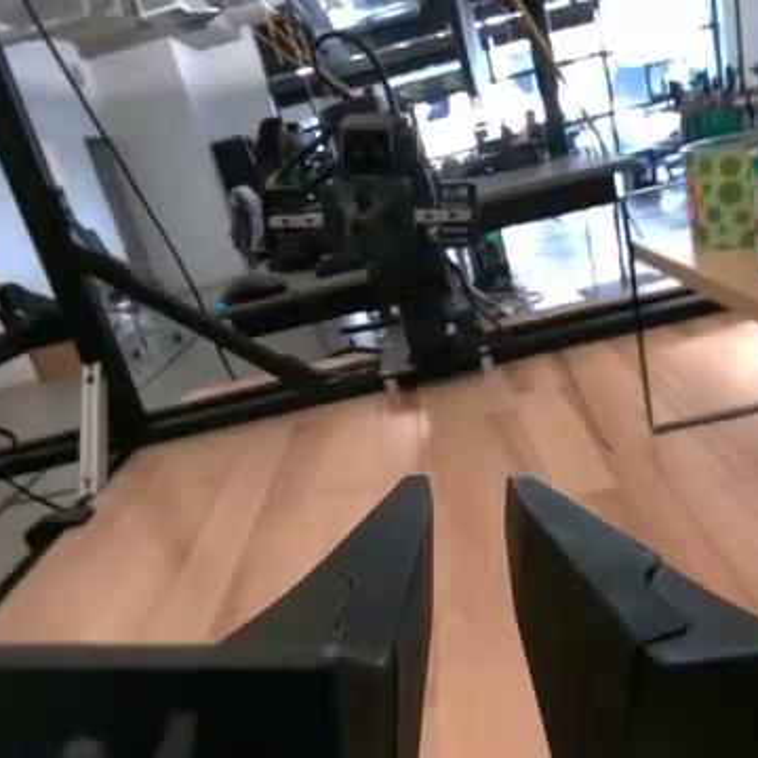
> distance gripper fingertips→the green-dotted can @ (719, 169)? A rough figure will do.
35 centimeters
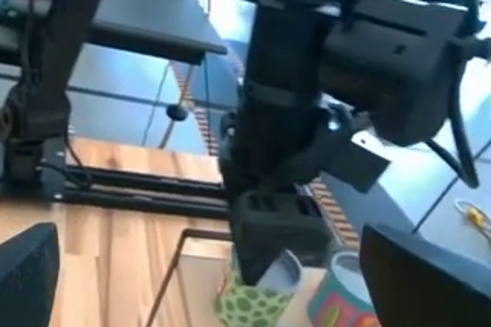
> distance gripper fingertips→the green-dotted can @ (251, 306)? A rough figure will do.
32 centimeters
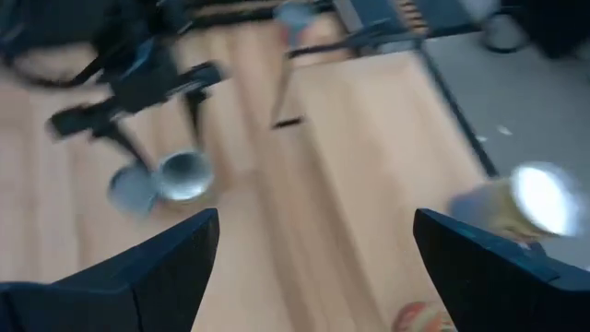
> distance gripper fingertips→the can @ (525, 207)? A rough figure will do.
24 centimeters
